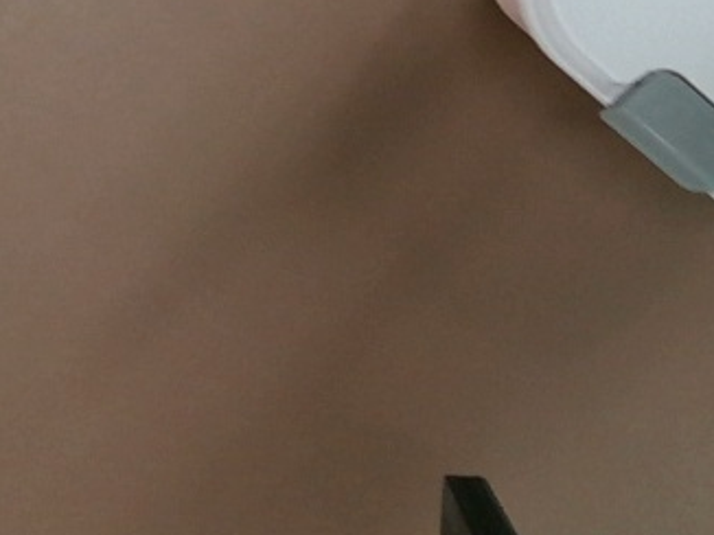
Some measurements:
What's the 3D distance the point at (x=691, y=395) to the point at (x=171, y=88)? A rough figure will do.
approximately 0.42 metres
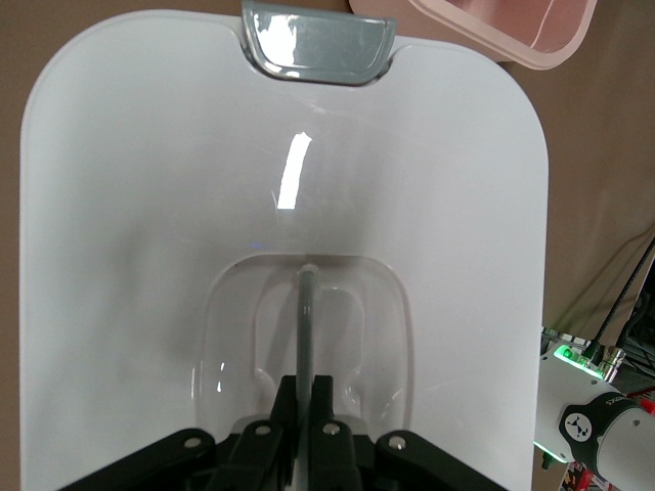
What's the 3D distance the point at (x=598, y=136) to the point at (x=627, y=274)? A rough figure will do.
approximately 0.28 metres
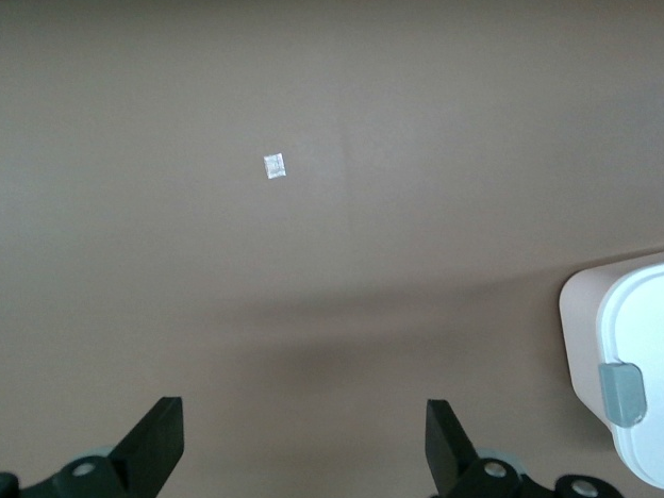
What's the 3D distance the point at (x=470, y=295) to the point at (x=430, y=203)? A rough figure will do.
approximately 0.13 metres
